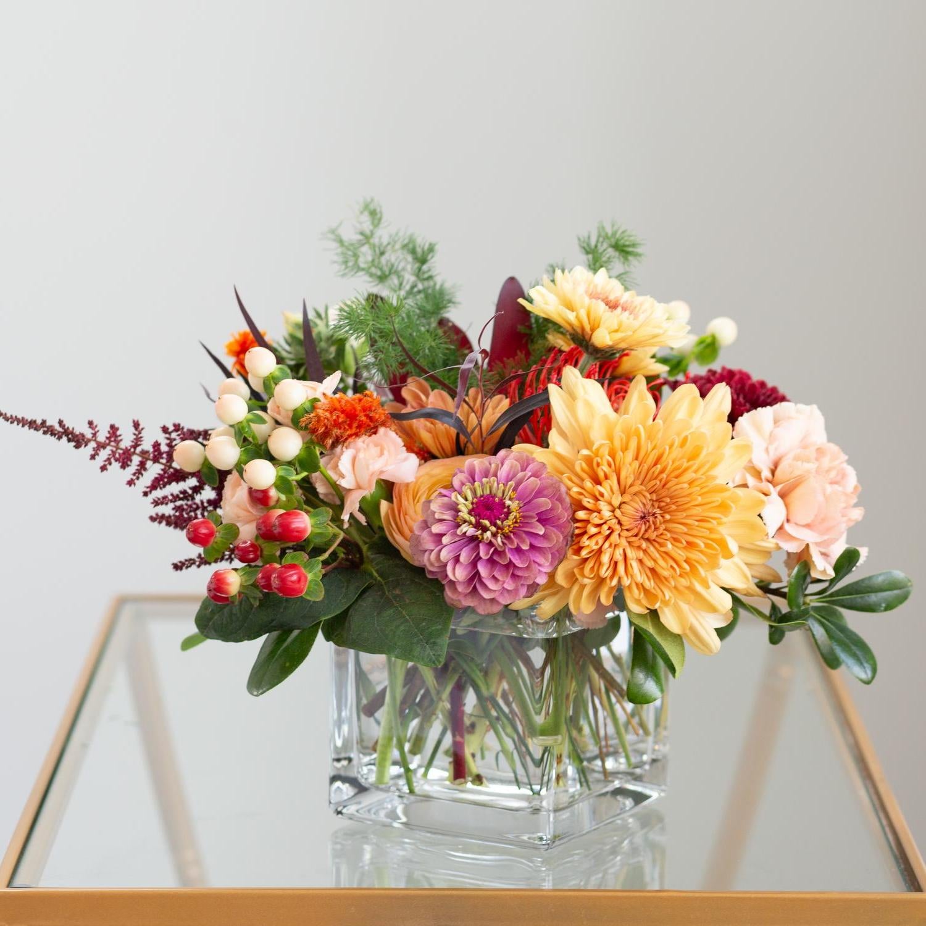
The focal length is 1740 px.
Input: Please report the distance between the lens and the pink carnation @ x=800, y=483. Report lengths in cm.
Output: 74 centimetres or so.
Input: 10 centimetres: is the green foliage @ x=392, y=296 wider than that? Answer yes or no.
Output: no
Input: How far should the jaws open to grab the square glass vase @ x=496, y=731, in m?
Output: About 0.10 metres, judging by the image.
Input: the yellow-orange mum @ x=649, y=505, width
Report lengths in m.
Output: About 0.13 metres.
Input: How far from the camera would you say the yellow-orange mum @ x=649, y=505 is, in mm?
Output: Roughly 707 millimetres from the viewpoint.
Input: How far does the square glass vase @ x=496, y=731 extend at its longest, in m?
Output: 0.15 metres.
